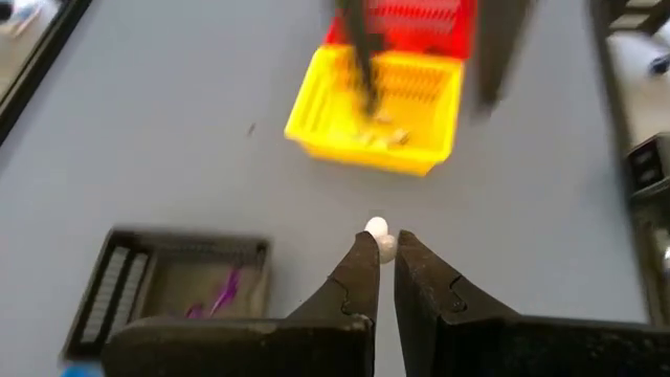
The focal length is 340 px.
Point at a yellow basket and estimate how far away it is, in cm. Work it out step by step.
Pixel: (417, 79)
Endpoints: (297, 96), (456, 119)
Span in pixels = sqrt((456 - 297)**2 + (119 - 96)**2) = 161 px
Physical span ~ 15.4 cm
Depth = focal length * physical span / span in pixels = 340 * 15.4 / 161 = 32.5 cm
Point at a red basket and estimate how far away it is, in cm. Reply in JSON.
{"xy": [424, 26], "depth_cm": 42.4}
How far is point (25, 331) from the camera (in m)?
0.327
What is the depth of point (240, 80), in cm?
43.2
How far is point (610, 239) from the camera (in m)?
0.313
